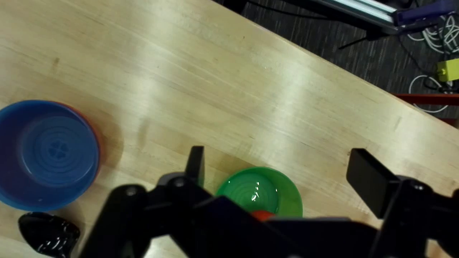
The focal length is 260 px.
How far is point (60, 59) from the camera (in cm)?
33.2
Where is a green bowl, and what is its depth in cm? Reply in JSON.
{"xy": [288, 190], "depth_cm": 37.1}
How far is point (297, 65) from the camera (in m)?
0.373
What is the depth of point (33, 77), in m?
0.329
